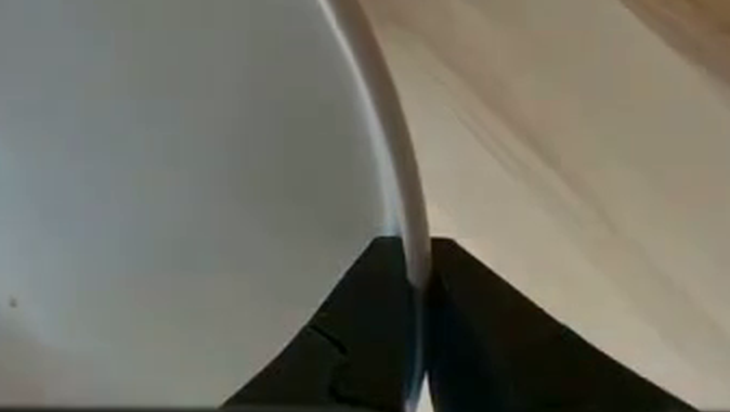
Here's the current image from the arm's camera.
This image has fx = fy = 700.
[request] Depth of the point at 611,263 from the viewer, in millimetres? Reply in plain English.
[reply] The point at 611,263 is at a depth of 290 mm.
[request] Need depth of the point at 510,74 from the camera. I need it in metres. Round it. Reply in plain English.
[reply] Relative to the camera, the point at 510,74 sits at a depth of 0.28 m.
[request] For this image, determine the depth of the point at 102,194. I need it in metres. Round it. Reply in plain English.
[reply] The estimated depth of the point at 102,194 from the camera is 0.15 m.
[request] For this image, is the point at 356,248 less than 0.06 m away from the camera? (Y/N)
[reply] N
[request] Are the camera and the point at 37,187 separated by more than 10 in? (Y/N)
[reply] N
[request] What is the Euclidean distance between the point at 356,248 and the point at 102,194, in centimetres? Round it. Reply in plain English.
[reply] Measured point to point, the point at 356,248 and the point at 102,194 are 6 cm apart.
